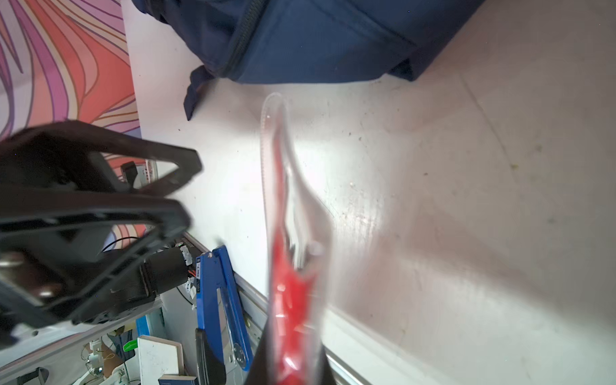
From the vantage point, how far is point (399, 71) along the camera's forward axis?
0.374 ft

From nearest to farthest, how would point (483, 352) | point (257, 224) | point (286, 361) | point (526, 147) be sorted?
point (286, 361)
point (526, 147)
point (483, 352)
point (257, 224)

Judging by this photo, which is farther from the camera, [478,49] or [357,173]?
[357,173]

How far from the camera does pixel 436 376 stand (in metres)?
0.140

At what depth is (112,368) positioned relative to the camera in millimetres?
869

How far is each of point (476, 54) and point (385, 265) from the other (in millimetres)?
113

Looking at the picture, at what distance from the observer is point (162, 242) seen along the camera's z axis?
0.398 feet

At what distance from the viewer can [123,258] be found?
11.6cm

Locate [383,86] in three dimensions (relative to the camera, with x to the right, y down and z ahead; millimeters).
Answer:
(44, -57, 133)

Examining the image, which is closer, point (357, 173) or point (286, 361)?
point (286, 361)

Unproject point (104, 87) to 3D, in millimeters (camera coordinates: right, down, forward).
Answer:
(-470, -224, 496)

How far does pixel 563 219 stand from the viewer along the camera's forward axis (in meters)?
0.095

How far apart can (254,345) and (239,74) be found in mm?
288

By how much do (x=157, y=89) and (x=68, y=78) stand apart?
0.782 ft

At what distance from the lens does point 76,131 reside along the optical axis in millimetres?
128

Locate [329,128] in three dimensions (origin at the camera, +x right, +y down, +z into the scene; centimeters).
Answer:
(1.5, -4.2, 16.2)

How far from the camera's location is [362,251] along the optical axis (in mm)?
159

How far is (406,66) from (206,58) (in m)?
0.132

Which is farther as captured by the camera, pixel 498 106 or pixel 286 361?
pixel 498 106

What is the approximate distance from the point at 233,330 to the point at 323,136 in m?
0.261

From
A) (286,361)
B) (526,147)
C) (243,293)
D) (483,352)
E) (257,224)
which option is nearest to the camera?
(286,361)

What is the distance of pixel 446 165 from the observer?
11.9 centimetres

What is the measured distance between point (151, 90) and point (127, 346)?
94.6 centimetres
